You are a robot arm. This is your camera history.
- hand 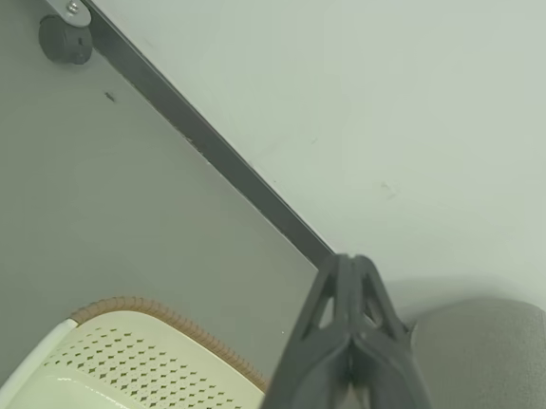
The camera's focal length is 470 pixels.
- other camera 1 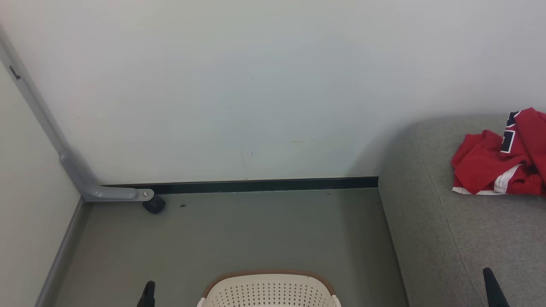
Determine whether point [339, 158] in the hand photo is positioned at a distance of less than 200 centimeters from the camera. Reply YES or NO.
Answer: YES
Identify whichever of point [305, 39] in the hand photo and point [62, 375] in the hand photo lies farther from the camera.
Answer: Point [305, 39] in the hand photo, I'd say.
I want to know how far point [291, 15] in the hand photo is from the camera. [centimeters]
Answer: Approximately 59 centimeters.
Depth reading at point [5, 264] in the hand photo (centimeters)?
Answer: The depth is 49 centimeters.
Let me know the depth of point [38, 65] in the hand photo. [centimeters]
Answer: Point [38, 65] in the hand photo sits about 63 centimeters away.
